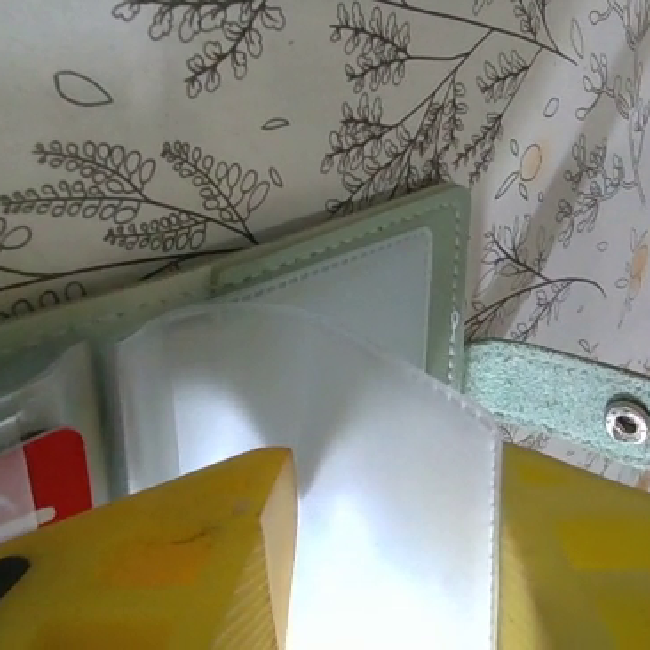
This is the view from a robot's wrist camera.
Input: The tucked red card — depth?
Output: 7.6 cm
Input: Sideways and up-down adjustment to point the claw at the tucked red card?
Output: left by 3.6 cm, up by 1.4 cm
